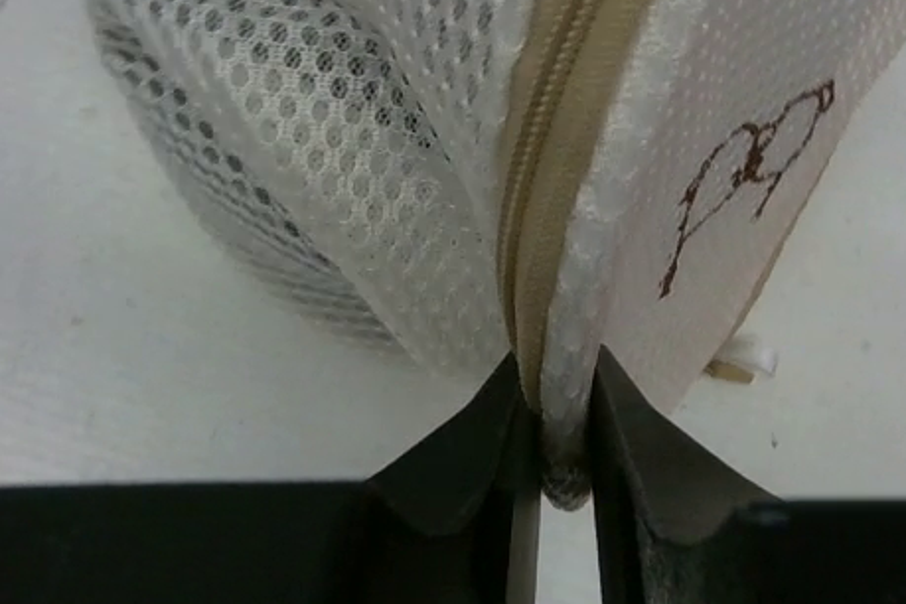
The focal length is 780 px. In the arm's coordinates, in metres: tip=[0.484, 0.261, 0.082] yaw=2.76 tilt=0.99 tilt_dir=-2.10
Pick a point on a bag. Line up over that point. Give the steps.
Bag: at (502, 48)
Spot straight below the gripper: (512, 334)
Error right in the image ≈ -0.018 m
Error up in the image ≈ 0.039 m
Image right, in the arm's axes = (cos(yaw), sin(yaw)) = (cos(2.76), sin(2.76)) = (-0.928, 0.372)
Image up, in the arm's axes = (-sin(yaw), cos(yaw)) = (-0.372, -0.928)
Move = error right × image right + error up × image up = -0.018 × (-0.928, 0.372) + 0.039 × (-0.372, -0.928) = (0.002, -0.043) m
Goal = tip + move = (0.484, 0.261) + (0.002, -0.043) = (0.486, 0.218) m
Distance to move = √(0.002² + (-0.043)²) = 0.043 m
Lined up before the move (within 0.02 m)? 0.043 ≥ 0.02, so no
